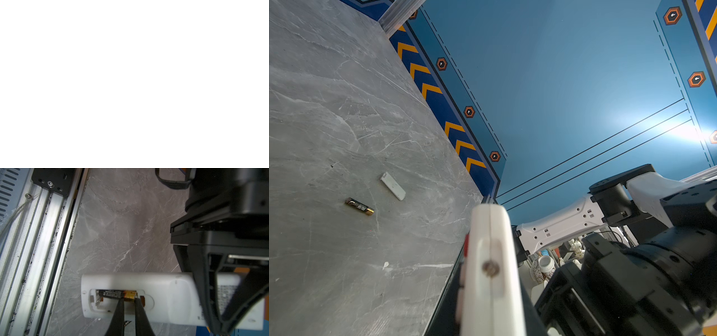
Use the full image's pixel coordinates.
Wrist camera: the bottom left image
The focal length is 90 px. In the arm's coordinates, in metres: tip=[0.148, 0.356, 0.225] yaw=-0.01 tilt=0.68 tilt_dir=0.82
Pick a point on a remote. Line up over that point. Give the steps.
Remote: at (167, 298)
Spot straight below the gripper: (130, 303)
Offset right in the picture ≈ 0.029 m
Offset up in the picture ≈ 0.005 m
Picture right, in the arm's axes = (cos(yaw), sin(yaw)) = (cos(-0.01), sin(-0.01)) = (1.000, -0.010)
Picture up, in the arm's axes = (-sin(yaw), cos(yaw)) = (0.010, 1.000)
Move = offset right · picture right + offset up · picture up = 0.029 · (1.000, -0.010) + 0.005 · (0.010, 1.000) = (0.029, 0.005) m
Target = tip + move = (0.148, 0.356) + (0.029, 0.005) = (0.177, 0.361) m
Distance to move = √(0.029² + 0.005²) = 0.029 m
Lined up before the move (within 0.02 m)? 0.029 ≥ 0.02, so no
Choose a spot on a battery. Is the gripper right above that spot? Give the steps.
Battery: at (111, 294)
Spot straight below the gripper: (130, 303)
Offset right in the picture ≈ -0.015 m
Offset up in the picture ≈ 0.005 m
Picture right, in the arm's axes = (cos(yaw), sin(yaw)) = (cos(-0.01), sin(-0.01)) = (1.000, -0.010)
Picture up, in the arm's axes = (-sin(yaw), cos(yaw)) = (0.010, 1.000)
Move = offset right · picture right + offset up · picture up = -0.015 · (1.000, -0.010) + 0.005 · (0.010, 1.000) = (-0.015, 0.005) m
Target = tip + move = (0.148, 0.356) + (-0.015, 0.005) = (0.133, 0.361) m
Distance to move = √((-0.015)² + 0.005²) = 0.016 m
Lined up (within 0.02 m)? 0.016 < 0.02, so yes
